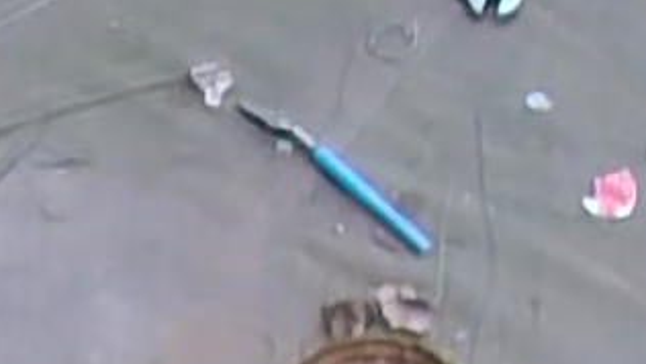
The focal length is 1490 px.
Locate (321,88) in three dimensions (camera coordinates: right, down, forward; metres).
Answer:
(0.000, -0.067, 1.078)

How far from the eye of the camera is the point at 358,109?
1060 millimetres

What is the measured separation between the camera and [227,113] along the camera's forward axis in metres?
1.064

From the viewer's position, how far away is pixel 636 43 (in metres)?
1.029

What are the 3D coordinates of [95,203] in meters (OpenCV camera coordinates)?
(-0.157, 0.015, 1.049)

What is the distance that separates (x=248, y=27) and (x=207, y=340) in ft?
0.944

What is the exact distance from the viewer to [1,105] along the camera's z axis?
1117mm

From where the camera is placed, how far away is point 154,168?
1.064 m

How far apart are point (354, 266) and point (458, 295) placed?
7.9 centimetres

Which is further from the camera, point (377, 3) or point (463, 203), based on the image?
point (377, 3)

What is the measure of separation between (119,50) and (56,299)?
19.5 cm

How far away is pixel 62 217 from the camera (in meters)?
1.040

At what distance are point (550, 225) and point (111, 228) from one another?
0.300 metres

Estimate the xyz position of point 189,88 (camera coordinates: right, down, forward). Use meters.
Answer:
(-0.094, -0.066, 1.070)

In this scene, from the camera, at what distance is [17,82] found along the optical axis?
113.3 centimetres

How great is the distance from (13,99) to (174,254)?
197 mm

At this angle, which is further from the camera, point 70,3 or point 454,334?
point 70,3

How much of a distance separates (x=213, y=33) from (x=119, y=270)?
220 millimetres

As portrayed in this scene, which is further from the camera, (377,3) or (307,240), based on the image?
(377,3)

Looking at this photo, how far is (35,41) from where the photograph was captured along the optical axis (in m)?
1.158

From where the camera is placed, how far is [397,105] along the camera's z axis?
41.29 inches
